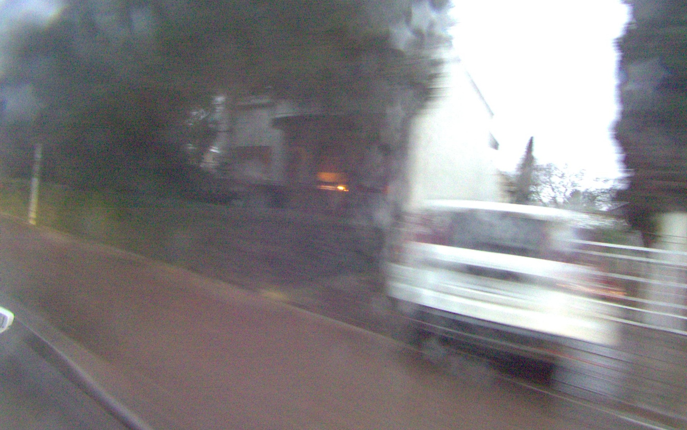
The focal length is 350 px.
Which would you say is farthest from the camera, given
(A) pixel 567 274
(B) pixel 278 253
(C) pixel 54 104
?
(C) pixel 54 104

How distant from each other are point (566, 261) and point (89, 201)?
968cm

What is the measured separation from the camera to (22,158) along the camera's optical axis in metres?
11.3

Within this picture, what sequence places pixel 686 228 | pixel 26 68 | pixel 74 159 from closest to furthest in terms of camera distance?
pixel 26 68 < pixel 74 159 < pixel 686 228

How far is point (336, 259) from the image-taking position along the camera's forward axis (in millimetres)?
6717

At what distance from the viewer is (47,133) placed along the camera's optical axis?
26.7 ft

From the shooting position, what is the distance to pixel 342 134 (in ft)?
16.5

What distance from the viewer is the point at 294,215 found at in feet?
18.2

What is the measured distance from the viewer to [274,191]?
1070 cm

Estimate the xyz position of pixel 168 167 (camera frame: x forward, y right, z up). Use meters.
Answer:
(6.70, -3.35, 1.04)

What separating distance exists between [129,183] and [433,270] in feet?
22.4

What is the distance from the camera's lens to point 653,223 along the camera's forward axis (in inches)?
242

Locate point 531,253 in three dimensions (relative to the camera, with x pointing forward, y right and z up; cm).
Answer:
(304, 161, -24)

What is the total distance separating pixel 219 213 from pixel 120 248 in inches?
126

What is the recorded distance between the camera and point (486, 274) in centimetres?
315

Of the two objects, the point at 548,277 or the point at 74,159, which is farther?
the point at 74,159

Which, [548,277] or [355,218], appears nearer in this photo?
[548,277]

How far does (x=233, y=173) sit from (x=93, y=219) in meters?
3.90

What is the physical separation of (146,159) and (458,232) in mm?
6319

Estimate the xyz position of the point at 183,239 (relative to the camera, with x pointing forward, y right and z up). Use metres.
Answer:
(6.31, -2.88, -0.25)

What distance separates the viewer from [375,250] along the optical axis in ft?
26.6

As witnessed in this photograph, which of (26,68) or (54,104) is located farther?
(54,104)

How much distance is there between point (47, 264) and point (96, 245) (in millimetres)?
2083
